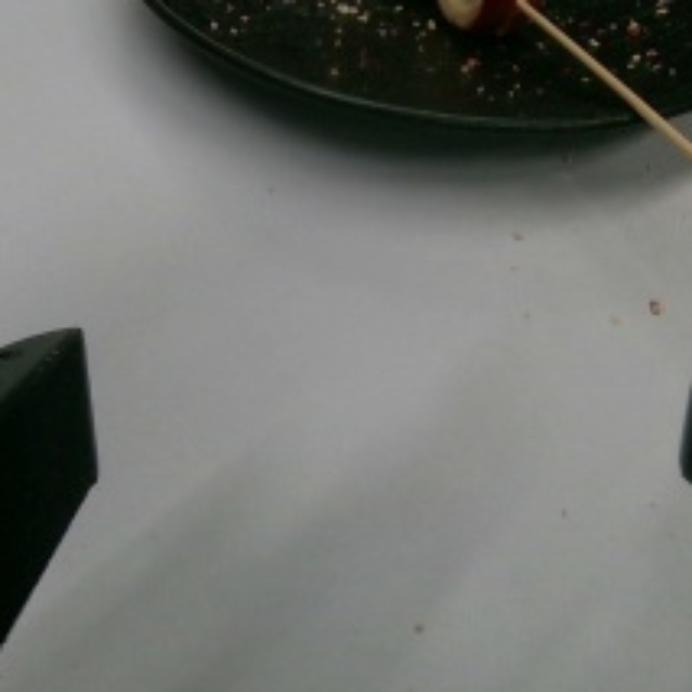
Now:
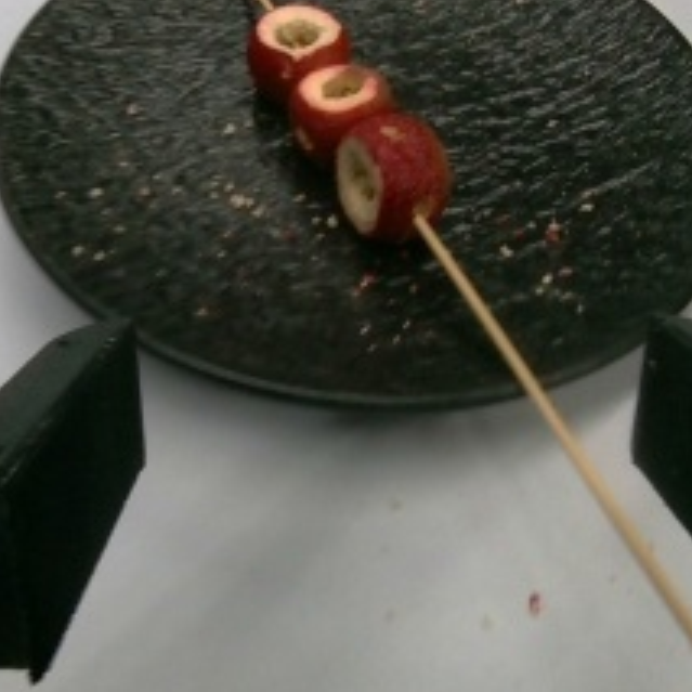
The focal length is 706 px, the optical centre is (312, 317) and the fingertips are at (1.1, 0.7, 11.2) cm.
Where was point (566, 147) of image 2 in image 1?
out of view
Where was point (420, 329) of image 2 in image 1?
[530, 90]
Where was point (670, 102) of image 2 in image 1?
out of view
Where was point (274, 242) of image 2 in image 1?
[382, 38]
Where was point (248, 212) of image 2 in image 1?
[355, 18]
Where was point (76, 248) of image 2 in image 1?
[212, 23]
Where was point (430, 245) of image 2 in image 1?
[531, 25]
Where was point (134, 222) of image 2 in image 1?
[256, 16]
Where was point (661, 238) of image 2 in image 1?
out of view
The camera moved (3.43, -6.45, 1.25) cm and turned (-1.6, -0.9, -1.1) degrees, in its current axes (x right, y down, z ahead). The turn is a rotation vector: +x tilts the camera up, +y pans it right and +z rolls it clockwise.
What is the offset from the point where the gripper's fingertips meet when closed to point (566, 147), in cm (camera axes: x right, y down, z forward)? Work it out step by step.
Match in image 1: out of view, so can't triangulate
Estimated depth ≈ 20.7 cm
Right of the camera = (x - centre x) · depth / focal length = (566 - 312) · 20.7 / 706 = 7.4 cm
Down from the camera = (y - centre y) · depth / focal length = (147 - 317) · 20.7 / 706 = -5.0 cm
Offset = (right, down, depth) - fingertips = (7.4, -5.0, 20.7) - (1.1, 0.7, 11.2) = (6.3, -5.7, 9.5) cm
If I closed now, would that point be between the fingertips? no
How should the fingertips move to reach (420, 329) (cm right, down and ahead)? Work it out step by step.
Match in image 1: (530, 90)
Lens distortion: small
With the camera's turn undone = (530, 90) rotated by (1.6, 0.9, 1.1) degrees = (549, 71)
Disparity in y = 71 - 329 = -258 px
Pixels from centre = 71 - 317 = -246 px
Depth = (focal length · move down - pixels from centre · move ahead) / disparity = (706 · (-6.45) - (-246) · 1.25) / (-258) = (-4553.7 - (-307.5)) / (-258) = -4246.2 / (-258) = 16.5 cm
Right of the camera = (x - centre x) · depth / focal length = (420 - 312) · 16.5 / 706 = 2.5 cm
Down from the camera = (y - centre y) · depth / focal length = (329 - 317) · 16.5 / 706 = 0.3 cm
Offset = (right, down, depth) - fingertips = (2.5, 0.3, 16.5) - (1.1, 0.7, 11.2) = (1.4, -0.4, 5.3) cm
If I closed now, would that point be between the fingertips? no
